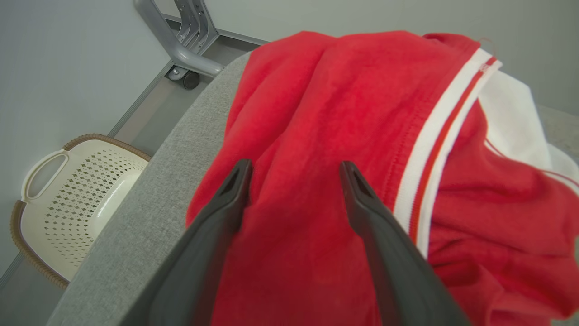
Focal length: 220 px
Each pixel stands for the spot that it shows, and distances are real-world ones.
1. How far do you reckon point (101, 186) is from point (111, 80)?
About 21.7 cm
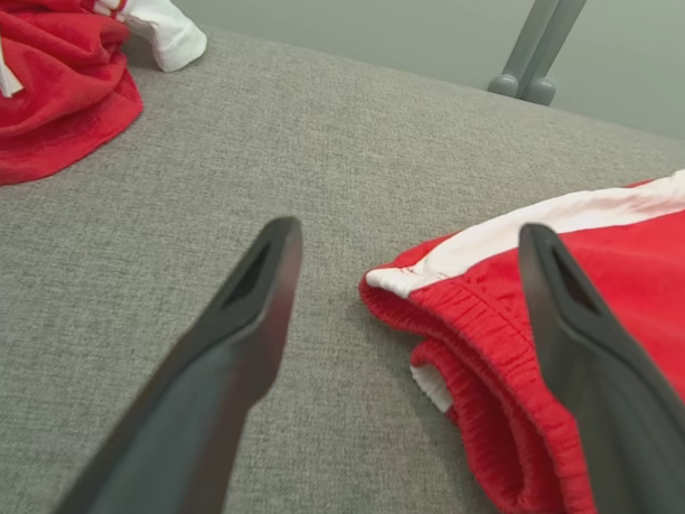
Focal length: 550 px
2. How far do you reckon point (231, 175) is from point (48, 96)?
About 7.6 cm
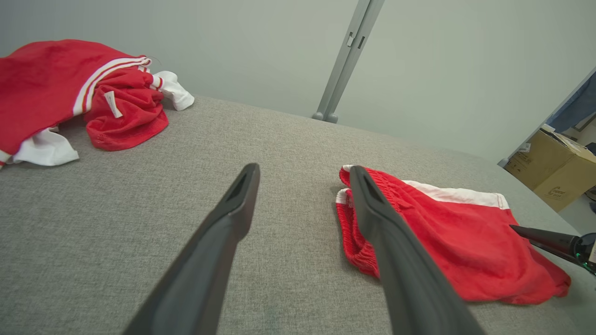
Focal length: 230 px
3. How far do you reckon point (71, 191) is from point (270, 230)?
About 17.1 cm
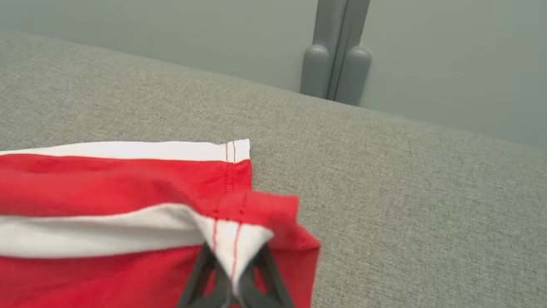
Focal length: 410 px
4. How far do you reckon the grey post at (337, 2) is from point (350, 287)?
About 47.1 cm
